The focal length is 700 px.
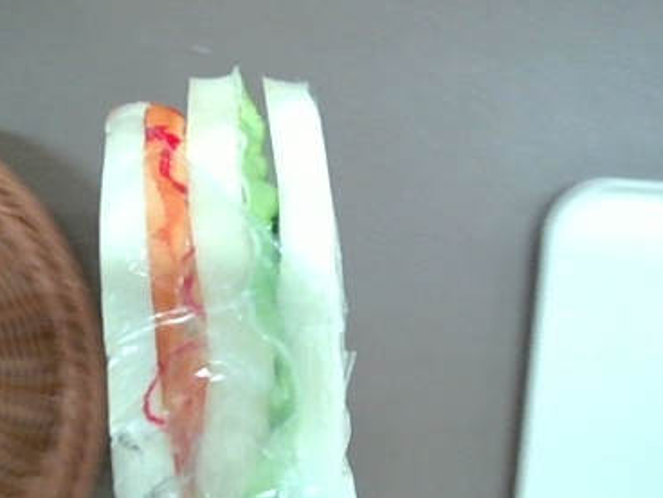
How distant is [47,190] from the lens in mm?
387

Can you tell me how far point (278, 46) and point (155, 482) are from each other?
309 millimetres

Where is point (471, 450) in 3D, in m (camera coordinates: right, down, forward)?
(0.079, 0.114, 0.394)

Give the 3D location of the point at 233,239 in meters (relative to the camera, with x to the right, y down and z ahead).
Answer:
(-0.018, -0.002, 0.130)

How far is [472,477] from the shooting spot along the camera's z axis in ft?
1.295

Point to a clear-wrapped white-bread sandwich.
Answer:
[218,385]

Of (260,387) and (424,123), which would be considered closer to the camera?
(260,387)

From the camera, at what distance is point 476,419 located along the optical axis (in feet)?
1.289

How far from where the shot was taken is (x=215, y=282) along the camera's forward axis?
126 millimetres

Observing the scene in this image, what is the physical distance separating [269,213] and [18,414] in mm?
310

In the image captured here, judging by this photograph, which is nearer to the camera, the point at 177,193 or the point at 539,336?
the point at 177,193

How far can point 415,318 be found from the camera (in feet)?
1.280

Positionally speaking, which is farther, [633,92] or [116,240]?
[633,92]

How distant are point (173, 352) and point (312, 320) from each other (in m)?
0.025

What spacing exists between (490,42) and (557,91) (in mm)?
44

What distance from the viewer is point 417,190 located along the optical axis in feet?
1.268

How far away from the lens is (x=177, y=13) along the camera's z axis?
1.254 feet

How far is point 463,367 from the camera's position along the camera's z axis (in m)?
0.391
